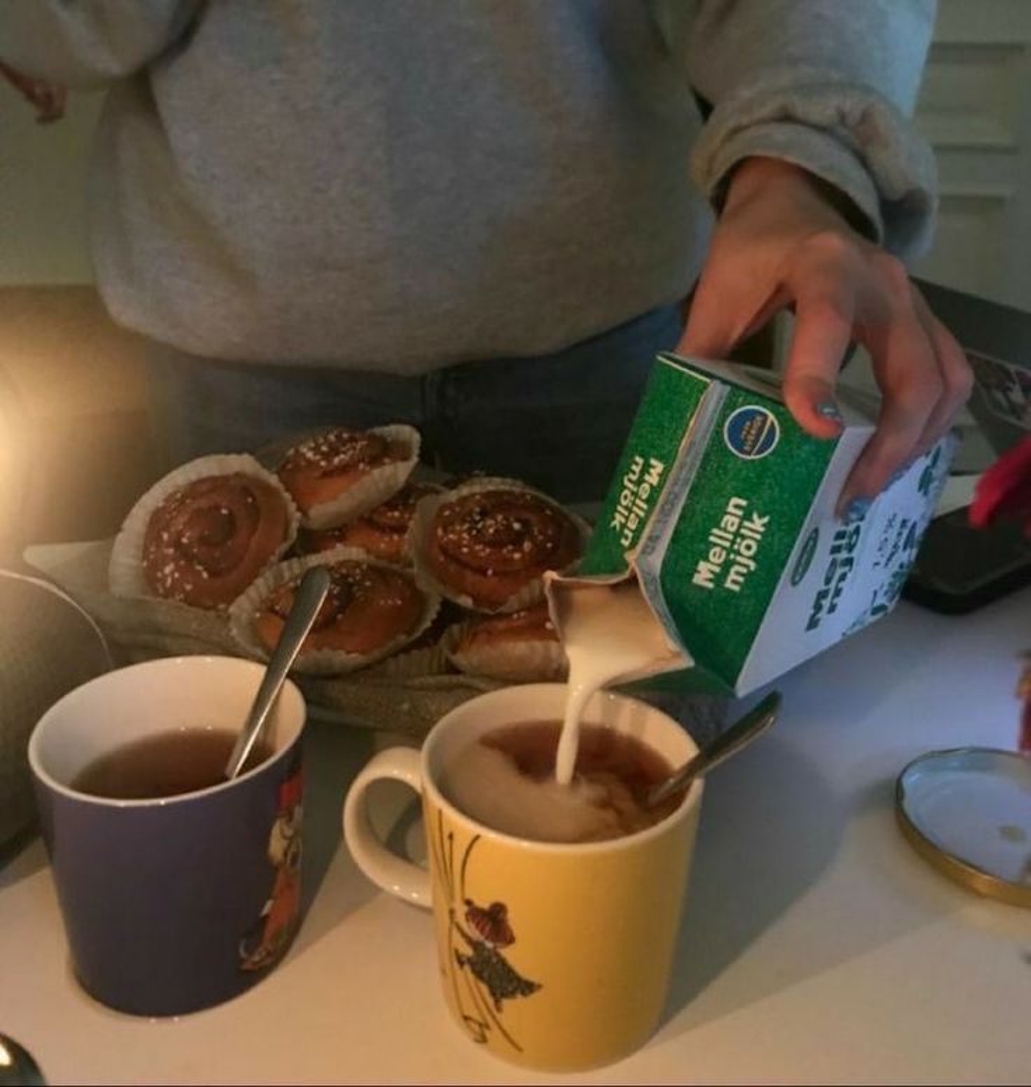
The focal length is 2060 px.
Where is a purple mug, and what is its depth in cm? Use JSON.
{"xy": [171, 852], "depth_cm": 58.7}
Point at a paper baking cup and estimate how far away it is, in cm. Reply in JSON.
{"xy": [321, 656], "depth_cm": 73.9}
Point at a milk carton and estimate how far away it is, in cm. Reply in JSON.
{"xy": [754, 523], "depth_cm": 63.9}
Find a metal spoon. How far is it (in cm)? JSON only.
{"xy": [282, 661], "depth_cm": 64.8}
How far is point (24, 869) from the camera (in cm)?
67.2
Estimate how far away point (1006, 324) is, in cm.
85.5
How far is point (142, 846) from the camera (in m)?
0.585
